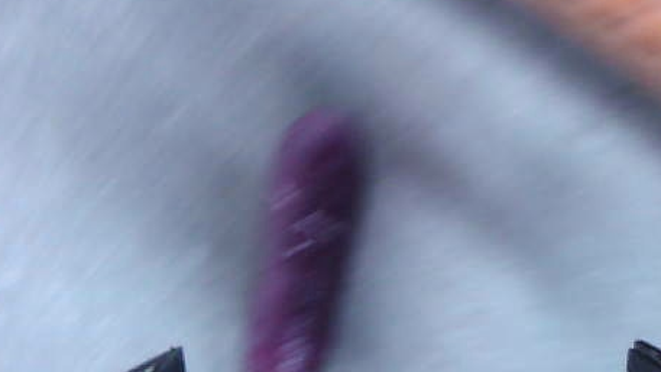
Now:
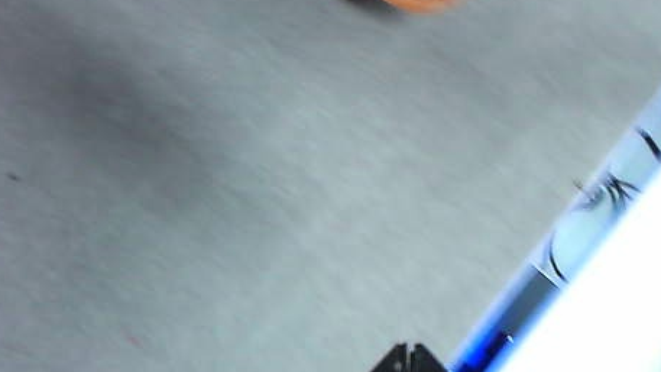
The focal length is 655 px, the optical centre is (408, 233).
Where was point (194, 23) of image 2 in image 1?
[493, 248]
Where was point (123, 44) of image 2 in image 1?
[407, 282]
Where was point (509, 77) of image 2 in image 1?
out of view
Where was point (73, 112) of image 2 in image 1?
out of view
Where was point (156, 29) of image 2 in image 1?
[446, 260]
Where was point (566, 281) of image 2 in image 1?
out of view
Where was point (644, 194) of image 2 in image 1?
out of view
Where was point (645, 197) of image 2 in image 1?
out of view
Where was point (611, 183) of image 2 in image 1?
out of view
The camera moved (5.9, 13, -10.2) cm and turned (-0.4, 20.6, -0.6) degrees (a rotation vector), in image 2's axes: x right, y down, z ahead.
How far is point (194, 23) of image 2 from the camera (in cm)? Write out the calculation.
Match in image 1: (493, 248)
Lens distortion: small
Without the rotation = (493, 248) rotated by (0.4, -20.6, 0.6) degrees = (254, 243)
Disparity in y = 243 − 23 = 220 px
Pixels from centre = 243 − 233 = 10 px
Depth = (focal length × move down − pixels from centre × move ahead) ÷ disparity = (655 × 13 − 10 × (-10.2)) ÷ 220 = (8515 − (-102)) ÷ 220 = 8617 ÷ 220 = 39.2 cm
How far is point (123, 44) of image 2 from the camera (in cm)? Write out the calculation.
Match in image 1: (407, 282)
Lens distortion: small
Without the rotation = (407, 282) rotated by (0.4, -20.6, 0.6) degrees = (160, 279)
Disparity in y = 279 − 44 = 235 px
Pixels from centre = 279 − 233 = 46 px
Depth = (focal length × move down − pixels from centre × move ahead) ÷ disparity = (655 × 13 − 46 × (-10.2)) ÷ 235 = (8515 − (-469.2)) ÷ 235 = 8984.2 ÷ 235 = 38.2 cm
